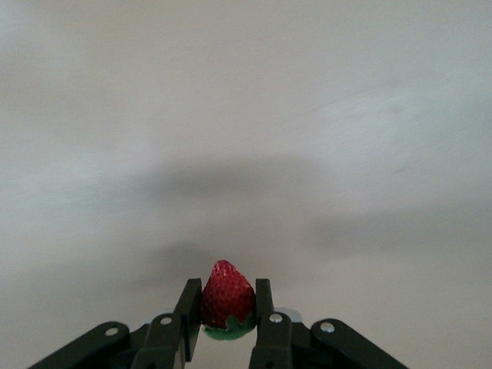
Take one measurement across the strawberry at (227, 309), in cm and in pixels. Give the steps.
Real size ≈ 3.8 cm
Endpoints: (227, 261), (227, 338)
Size in the image = 338 − 261 = 77 px
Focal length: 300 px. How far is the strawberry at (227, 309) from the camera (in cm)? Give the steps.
Distance from the camera = focal length × real size ÷ size in the image = 300 × 3.8 ÷ 77 = 14.8 cm
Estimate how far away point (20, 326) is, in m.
0.30
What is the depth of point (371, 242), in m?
0.25
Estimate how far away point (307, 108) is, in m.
0.24
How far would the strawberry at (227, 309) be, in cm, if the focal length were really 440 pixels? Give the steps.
Distance from the camera = focal length × real size ÷ size in the image = 440 × 3.8 ÷ 77 = 21.7 cm
